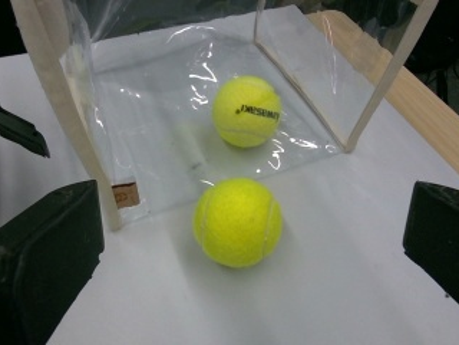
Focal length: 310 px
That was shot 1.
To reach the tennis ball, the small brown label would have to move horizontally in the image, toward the right.
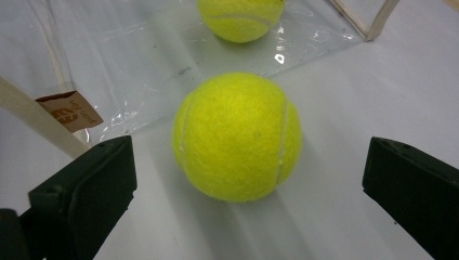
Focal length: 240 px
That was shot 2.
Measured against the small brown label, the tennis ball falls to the right in the image.
